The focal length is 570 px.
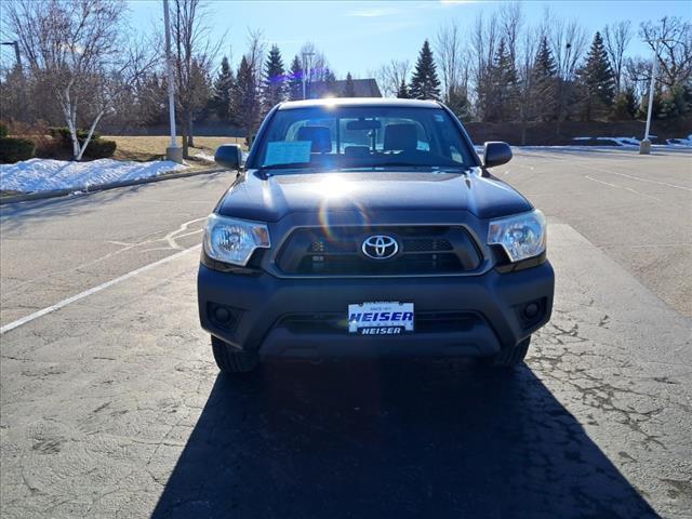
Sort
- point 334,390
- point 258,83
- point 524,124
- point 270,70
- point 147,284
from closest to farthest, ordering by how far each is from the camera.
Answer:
point 334,390
point 147,284
point 258,83
point 524,124
point 270,70

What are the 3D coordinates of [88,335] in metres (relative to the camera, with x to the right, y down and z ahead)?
(-2.05, 0.61, 4.52)

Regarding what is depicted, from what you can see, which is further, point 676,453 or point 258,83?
point 258,83

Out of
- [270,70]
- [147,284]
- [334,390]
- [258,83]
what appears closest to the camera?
[334,390]

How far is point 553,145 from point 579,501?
179ft

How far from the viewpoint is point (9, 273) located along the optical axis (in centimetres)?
659

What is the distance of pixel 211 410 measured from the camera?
3.29 meters

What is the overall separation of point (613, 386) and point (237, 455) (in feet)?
7.66

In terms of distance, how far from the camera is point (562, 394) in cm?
346

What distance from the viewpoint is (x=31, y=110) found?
900 inches

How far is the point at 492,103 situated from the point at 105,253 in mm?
57069

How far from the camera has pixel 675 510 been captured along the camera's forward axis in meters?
2.40

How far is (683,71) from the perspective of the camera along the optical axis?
6378 cm

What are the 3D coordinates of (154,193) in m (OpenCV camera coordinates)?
(-5.08, -1.76, 15.08)

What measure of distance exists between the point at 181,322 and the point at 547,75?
60.8m

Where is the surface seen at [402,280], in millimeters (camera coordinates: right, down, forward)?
(279, 104, 2805)

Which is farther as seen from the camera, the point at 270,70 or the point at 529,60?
the point at 270,70

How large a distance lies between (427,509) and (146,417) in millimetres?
1697

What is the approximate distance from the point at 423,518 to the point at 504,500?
38 cm

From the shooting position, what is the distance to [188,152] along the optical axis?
2834cm

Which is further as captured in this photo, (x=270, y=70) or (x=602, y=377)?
(x=270, y=70)

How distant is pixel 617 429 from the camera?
3045 millimetres

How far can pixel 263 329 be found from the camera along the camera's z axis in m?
2.84
